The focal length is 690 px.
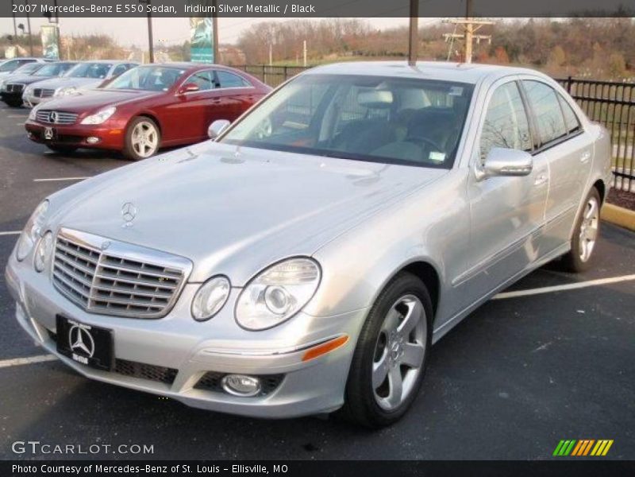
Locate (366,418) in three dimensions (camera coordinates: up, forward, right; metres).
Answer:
(-0.79, 3.03, 0.21)

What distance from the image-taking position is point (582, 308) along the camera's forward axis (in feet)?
15.9

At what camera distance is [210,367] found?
263 centimetres

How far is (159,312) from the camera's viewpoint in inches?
107

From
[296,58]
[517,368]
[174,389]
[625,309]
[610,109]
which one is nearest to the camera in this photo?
[174,389]

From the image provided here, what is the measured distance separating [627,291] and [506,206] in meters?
1.87

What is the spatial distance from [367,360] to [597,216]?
362 cm

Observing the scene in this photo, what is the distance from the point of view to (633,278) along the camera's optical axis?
554 cm

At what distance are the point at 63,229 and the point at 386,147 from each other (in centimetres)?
183

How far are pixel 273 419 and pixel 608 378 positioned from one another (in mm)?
2065

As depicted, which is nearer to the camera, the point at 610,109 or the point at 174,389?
the point at 174,389

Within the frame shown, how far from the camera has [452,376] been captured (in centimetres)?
375

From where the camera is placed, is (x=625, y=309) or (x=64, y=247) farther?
(x=625, y=309)

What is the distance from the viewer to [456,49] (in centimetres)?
1942

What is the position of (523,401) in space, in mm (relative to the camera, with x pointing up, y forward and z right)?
(-831, 3504, 1049)

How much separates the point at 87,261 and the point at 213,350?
0.76 meters

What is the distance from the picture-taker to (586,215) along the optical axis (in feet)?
17.9

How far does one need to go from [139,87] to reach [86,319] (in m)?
9.35

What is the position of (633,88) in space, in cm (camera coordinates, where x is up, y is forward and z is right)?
(179, 823, 379)

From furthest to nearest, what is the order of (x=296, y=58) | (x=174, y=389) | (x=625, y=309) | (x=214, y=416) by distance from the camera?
(x=296, y=58), (x=625, y=309), (x=214, y=416), (x=174, y=389)

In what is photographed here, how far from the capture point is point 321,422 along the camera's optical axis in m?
3.21

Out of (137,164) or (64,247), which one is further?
(137,164)

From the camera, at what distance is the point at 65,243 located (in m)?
3.12
